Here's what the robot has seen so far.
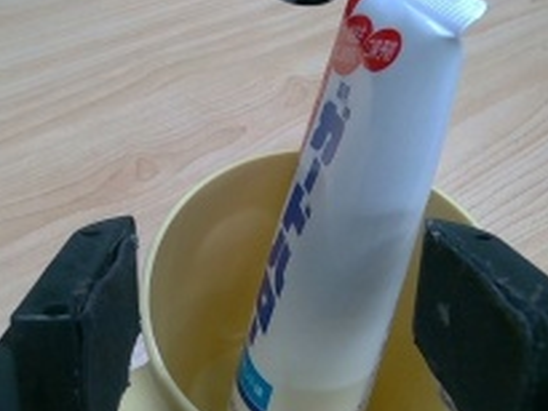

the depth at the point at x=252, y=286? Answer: 19cm
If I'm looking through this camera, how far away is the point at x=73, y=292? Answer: 7cm
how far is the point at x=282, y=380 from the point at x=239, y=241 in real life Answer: 5cm
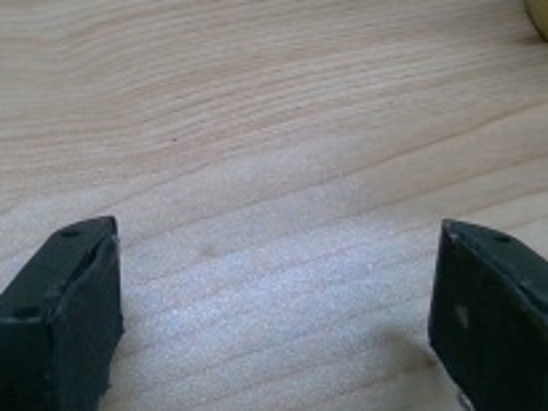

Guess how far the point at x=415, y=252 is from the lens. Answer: 12cm
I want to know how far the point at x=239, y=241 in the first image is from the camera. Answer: 17cm
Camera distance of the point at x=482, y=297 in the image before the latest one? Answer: 8cm
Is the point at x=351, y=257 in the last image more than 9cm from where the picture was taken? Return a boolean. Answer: true
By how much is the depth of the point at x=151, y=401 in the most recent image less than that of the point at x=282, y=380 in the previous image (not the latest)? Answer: 4cm
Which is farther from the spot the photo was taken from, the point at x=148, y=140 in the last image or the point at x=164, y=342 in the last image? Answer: the point at x=148, y=140 in the last image
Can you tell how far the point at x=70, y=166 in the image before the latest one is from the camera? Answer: 27cm
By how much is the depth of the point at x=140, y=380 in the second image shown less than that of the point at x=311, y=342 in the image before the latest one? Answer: 4cm
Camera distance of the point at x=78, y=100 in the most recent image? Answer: 13cm
